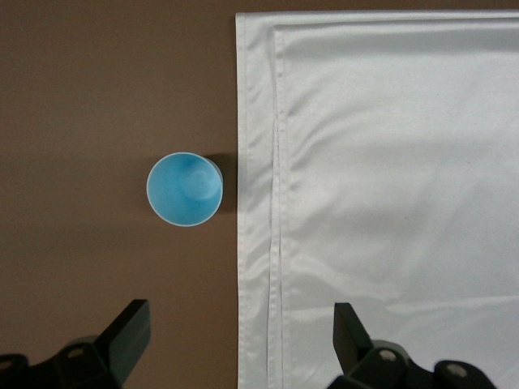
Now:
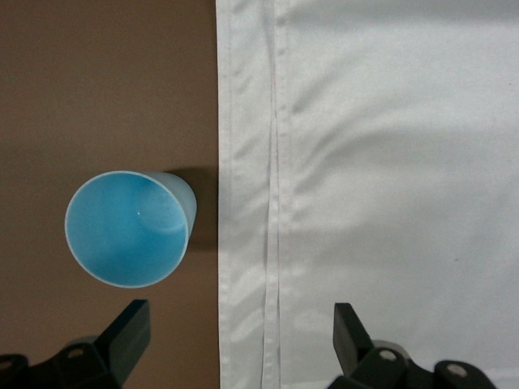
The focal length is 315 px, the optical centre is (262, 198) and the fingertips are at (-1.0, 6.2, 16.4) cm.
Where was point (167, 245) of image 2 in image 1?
[203, 206]
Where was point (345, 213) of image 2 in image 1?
[326, 185]
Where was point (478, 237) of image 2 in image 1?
[420, 202]
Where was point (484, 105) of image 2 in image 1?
[421, 109]
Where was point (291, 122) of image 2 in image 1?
[287, 122]
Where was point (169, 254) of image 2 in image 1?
[203, 212]
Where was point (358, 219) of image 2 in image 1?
[336, 189]
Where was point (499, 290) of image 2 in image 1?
[438, 241]
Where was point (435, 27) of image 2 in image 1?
[384, 57]
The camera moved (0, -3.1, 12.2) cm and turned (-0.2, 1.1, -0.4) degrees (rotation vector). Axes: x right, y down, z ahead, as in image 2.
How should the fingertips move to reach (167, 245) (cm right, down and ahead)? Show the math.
In image 1: (203, 206)
Lens distortion: small
With the camera's turn undone = (203, 206) rotated by (0.2, -1.1, 0.4) degrees = (197, 204)
Shift in y = 204 - 245 = -41 px
Pixels from centre = 204 - 198 = 6 px
Depth = (focal length * move down - pixels from centre * move ahead) / shift = (315 * (-3.1) - 6 * 12.2) / (-41) = (-976.5 - 73.2) / (-41) = -1049.7 / (-41) = 25.6 cm
Right of the camera = (x - centre x) * depth / focal length = (167 - 262) * 25.6 / 315 = -7.7 cm
Down from the camera = (y - centre y) * depth / focal length = (245 - 198) * 25.6 / 315 = 3.8 cm
From the fingertips = (right, down, depth) - fingertips = (-7.7, 3.8, 25.6) - (-1.0, 6.2, 16.4) = (-6.7, -2.4, 9.2) cm
Would closing now pinch that exact spot? no
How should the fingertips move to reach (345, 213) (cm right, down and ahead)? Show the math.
In image 1: (326, 185)
Lens distortion: small
With the camera's turn undone = (326, 185) rotated by (0.2, -1.1, 0.4) degrees = (320, 184)
Shift in y = 184 - 213 = -29 px
Pixels from centre = 184 - 198 = -14 px
Depth = (focal length * move down - pixels from centre * move ahead) / shift = (315 * (-3.1) - (-14) * 12.2) / (-29) = (-976.5 - (-170.8)) / (-29) = -805.7 / (-29) = 27.8 cm
Right of the camera = (x - centre x) * depth / focal length = (345 - 262) * 27.8 / 315 = 7.3 cm
Down from the camera = (y - centre y) * depth / focal length = (213 - 198) * 27.8 / 315 = 1.3 cm
From the fingertips = (right, down, depth) - fingertips = (7.3, 1.3, 27.8) - (-1.0, 6.2, 16.4) = (8.3, -4.9, 11.4) cm
Would closing now pinch that exact spot? no
